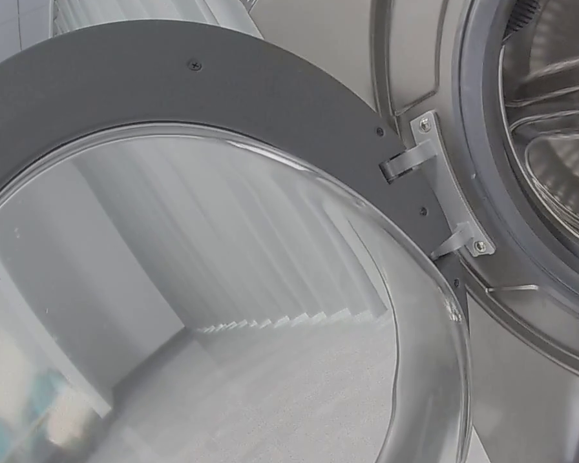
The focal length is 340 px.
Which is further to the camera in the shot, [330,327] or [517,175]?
[330,327]

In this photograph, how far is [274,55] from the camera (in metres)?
0.23

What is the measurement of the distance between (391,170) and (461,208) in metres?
0.07

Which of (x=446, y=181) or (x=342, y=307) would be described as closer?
(x=446, y=181)

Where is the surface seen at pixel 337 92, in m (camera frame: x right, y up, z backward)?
(0.030, 0.099, -0.240)

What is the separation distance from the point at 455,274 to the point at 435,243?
0.03 meters

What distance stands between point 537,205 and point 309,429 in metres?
0.84

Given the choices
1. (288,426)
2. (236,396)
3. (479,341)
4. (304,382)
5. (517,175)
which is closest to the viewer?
(517,175)

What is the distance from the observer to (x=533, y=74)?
39.1cm

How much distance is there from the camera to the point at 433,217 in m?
0.25

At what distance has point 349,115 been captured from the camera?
240 millimetres

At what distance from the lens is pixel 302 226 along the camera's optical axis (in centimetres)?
130.6

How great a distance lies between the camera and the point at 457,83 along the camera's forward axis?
0.723 ft

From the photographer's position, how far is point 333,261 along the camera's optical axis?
4.183 feet

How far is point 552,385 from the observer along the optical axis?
0.783 feet

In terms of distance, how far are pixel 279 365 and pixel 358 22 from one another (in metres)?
1.35

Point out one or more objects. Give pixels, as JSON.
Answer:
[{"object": "door", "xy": [145, 356]}]

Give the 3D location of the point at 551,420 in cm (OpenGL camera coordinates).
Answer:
(28.3, -19.5, -25.1)
